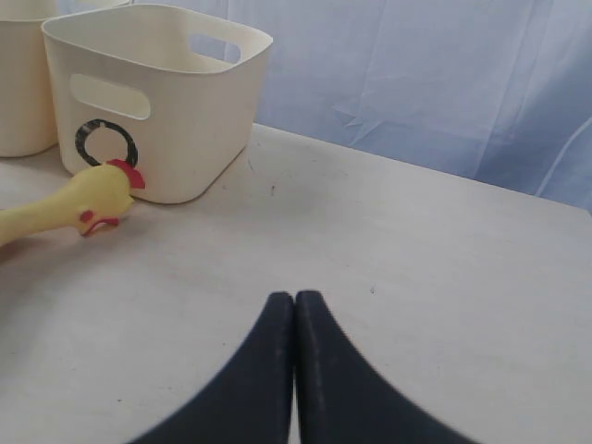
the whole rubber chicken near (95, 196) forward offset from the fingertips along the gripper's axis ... 26 centimetres.
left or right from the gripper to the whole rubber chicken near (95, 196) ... Left.
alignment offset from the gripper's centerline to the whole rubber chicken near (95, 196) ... Left: 16 centimetres; down: 6 centimetres.
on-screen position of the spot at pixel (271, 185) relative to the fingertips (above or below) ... Above.
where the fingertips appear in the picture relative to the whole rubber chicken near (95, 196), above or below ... Below.
